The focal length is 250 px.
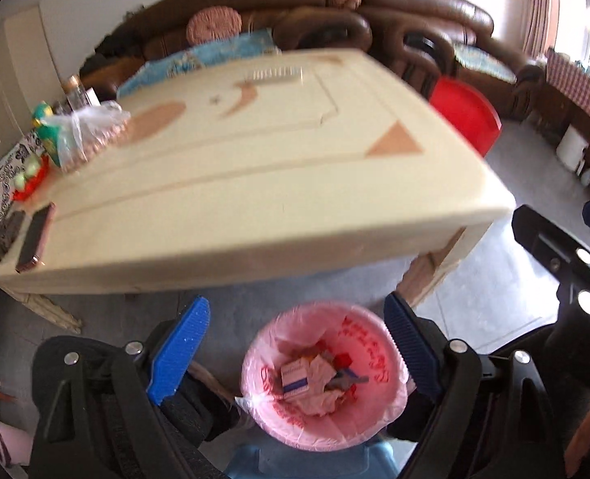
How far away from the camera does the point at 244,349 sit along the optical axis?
25.04 inches

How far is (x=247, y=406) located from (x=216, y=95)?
2.110ft

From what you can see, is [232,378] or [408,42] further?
[408,42]

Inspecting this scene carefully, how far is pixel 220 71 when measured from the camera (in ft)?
2.100

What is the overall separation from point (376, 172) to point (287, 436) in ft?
1.338

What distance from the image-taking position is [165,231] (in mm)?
280

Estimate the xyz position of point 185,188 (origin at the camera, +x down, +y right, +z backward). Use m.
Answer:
(-0.070, -0.153, -0.321)

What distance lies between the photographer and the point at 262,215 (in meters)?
0.281

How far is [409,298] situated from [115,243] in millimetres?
606

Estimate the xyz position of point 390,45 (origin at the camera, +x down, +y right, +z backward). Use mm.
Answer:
(-1017, 499, -954)

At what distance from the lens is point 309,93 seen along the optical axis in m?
0.463

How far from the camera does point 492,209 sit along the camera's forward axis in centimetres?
26.3

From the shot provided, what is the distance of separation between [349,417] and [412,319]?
0.437 m

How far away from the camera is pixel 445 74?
3.494ft

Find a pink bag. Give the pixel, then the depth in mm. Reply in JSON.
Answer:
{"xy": [375, 420], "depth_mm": 296}

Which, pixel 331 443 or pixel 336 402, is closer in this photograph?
pixel 331 443

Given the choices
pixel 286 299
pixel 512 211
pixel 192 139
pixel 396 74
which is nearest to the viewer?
pixel 512 211

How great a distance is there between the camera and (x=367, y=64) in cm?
58.8
